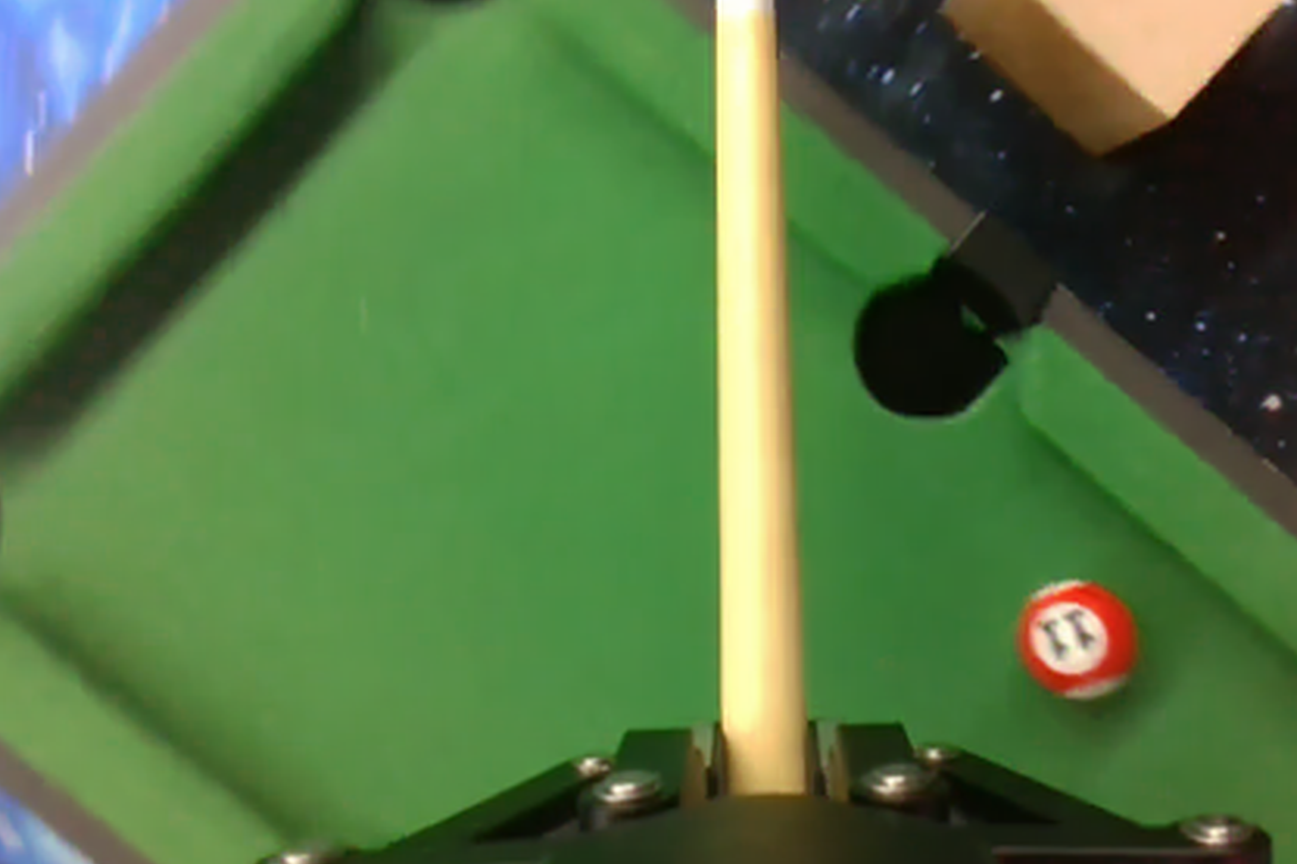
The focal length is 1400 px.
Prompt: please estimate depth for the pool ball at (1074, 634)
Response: 0.299 m

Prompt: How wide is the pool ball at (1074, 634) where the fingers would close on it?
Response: 0.025 m

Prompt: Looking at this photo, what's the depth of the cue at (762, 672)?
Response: 0.163 m

